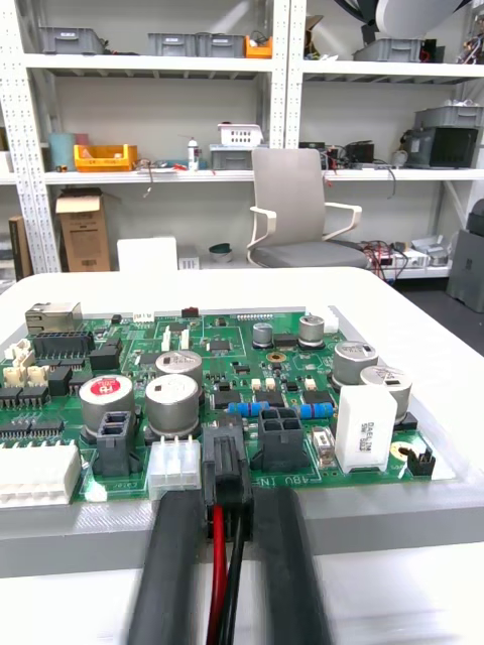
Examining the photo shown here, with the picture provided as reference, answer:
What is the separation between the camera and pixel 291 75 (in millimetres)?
2198

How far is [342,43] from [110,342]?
3.036m

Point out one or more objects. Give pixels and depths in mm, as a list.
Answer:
- small black plug [228,465]: 111 mm
- white header [173,465]: 112 mm
- black four-hole socket [281,438]: 122 mm
- harness [224,564]: 95 mm

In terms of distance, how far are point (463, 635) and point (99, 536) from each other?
19.2 cm

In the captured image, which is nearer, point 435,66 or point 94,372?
point 94,372

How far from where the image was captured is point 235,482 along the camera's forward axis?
0.107m

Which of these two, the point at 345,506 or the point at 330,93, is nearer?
the point at 345,506

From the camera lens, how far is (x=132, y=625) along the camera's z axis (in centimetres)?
7.1

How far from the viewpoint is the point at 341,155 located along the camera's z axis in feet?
8.994

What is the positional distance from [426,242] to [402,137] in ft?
2.524

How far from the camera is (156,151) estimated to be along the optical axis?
2661 mm

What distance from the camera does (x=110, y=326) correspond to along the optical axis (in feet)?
0.760

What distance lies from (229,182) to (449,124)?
1.402 metres

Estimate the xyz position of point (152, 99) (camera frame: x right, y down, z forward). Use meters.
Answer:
(-0.554, -1.434, 2.533)

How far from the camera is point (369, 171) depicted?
247.7cm

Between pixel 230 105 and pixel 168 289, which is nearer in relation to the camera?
pixel 168 289

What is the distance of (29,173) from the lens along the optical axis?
216.6 cm

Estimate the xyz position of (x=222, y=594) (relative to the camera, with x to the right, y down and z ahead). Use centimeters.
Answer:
(-0.4, 6.3, 9.0)
